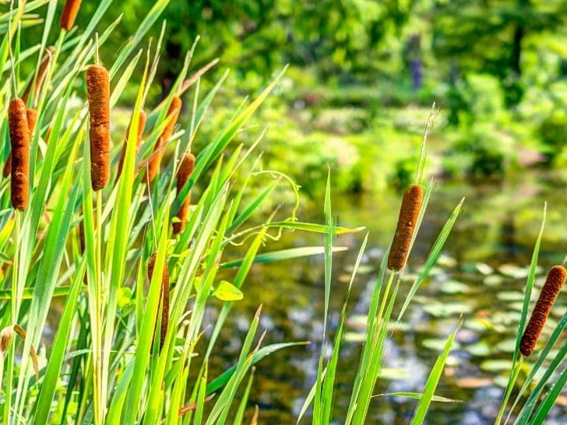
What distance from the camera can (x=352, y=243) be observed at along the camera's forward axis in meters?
7.72

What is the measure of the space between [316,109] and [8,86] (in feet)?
26.9

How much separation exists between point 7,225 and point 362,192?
9477 millimetres

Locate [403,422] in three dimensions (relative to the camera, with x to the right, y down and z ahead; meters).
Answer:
(0.51, 0.88, 3.94)

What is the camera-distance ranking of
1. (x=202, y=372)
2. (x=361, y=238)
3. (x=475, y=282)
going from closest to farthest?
(x=202, y=372) → (x=475, y=282) → (x=361, y=238)

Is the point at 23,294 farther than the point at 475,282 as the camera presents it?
No

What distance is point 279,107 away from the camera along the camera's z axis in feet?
28.8

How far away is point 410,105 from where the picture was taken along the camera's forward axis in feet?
67.6

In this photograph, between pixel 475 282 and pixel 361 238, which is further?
pixel 361 238

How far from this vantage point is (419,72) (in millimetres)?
25062

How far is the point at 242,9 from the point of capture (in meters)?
8.28

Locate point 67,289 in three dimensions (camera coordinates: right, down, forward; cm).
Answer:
(-28, 10, 123)

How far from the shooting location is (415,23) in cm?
857

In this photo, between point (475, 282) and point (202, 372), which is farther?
point (475, 282)

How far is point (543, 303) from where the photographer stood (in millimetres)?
893

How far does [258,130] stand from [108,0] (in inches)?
257

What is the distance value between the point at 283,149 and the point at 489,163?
506cm

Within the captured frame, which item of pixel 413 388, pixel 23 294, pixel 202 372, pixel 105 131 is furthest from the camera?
pixel 413 388

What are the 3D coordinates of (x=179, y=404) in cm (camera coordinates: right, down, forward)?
(-11, 21, 105)

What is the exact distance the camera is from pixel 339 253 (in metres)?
7.20

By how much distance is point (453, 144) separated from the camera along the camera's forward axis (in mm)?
12849

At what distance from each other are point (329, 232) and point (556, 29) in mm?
17714

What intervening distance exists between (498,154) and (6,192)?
11.9 metres
